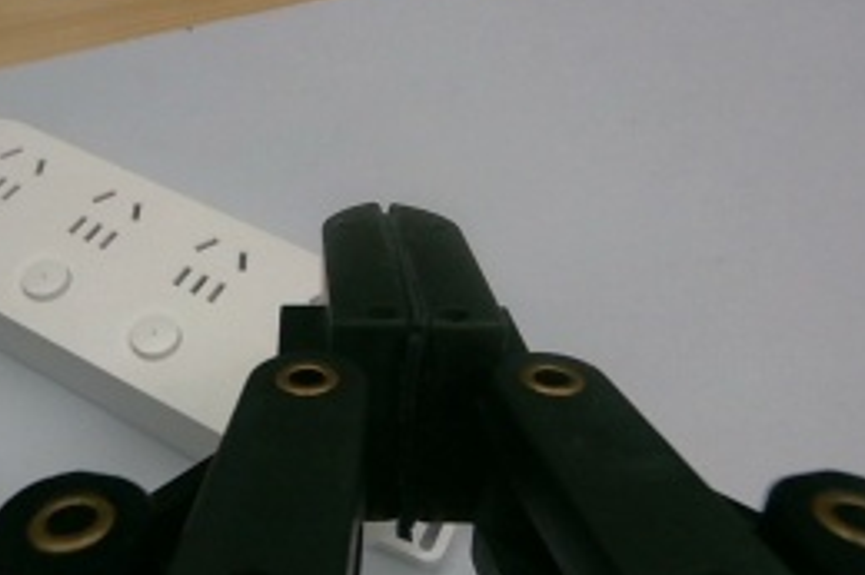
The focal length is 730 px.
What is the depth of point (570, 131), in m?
0.32
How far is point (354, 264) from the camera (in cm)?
9.7
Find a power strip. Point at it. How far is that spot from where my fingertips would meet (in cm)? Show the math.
Where the fingertips would meet: at (397, 312), depth ≈ 11.2 cm
Power strip: at (124, 287), depth ≈ 22.6 cm
Forward = object depth - fingertip depth = 22.6 - 11.2 = 11.4 cm
Right of the fingertips ≈ -7.5 cm
Down from the fingertips ≈ -0.6 cm
Distance = √(forward² + right² + down²) = √(11.4² + (-7.5)² + (-0.6)²) = 13.7 cm
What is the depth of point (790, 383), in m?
0.24
